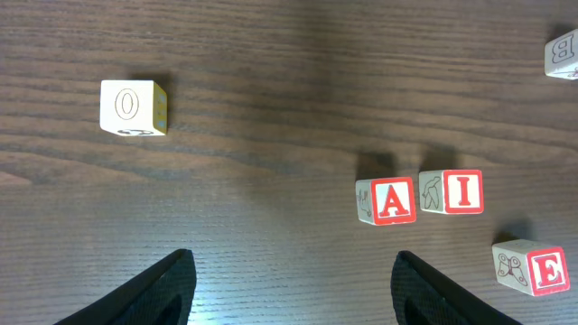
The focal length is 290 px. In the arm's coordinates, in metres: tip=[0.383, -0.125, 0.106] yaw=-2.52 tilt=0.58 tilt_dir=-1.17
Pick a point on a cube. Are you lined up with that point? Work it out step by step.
Cube: at (386, 199)
Spot straight below the gripper: (266, 227)
Gap right in the image: about 0.075 m
Gap up in the image: about 0.022 m
Image right, in the arm's axes = (cos(yaw), sin(yaw)) = (cos(-2.52), sin(-2.52)) = (-0.813, -0.582)
Image up, in the arm's axes = (-sin(yaw), cos(yaw)) = (0.582, -0.813)
Move = gap right * image right + gap up * image up = 0.075 * (-0.813, -0.582) + 0.022 * (0.582, -0.813) = (-0.048, -0.062) m
Goal = tip + move = (0.383, -0.125) + (-0.048, -0.062) = (0.335, -0.187) m
Distance to move = sqrt((-0.048)^2 + (-0.062)^2) = 0.078 m
Lined up (within 0.02 m)? 0.078 >= 0.02, so no
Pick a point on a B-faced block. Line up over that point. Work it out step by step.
B-faced block: at (561, 50)
Spot straight below the gripper: (266, 227)
Gap right in the image: about 0.235 m
Gap up in the image: about 0.144 m
Image right, in the arm's axes = (cos(yaw), sin(yaw)) = (cos(-2.52), sin(-2.52)) = (-0.813, -0.582)
Image up, in the arm's axes = (-sin(yaw), cos(yaw)) = (0.582, -0.813)
Move = gap right * image right + gap up * image up = 0.235 * (-0.813, -0.582) + 0.144 * (0.582, -0.813) = (-0.107, -0.254) m
Goal = tip + move = (0.383, -0.125) + (-0.107, -0.254) = (0.276, -0.379) m
Distance to move = sqrt((-0.107)^2 + (-0.254)^2) = 0.276 m
Lined up before moving (within 0.02 m)? 0.276 >= 0.02, so no
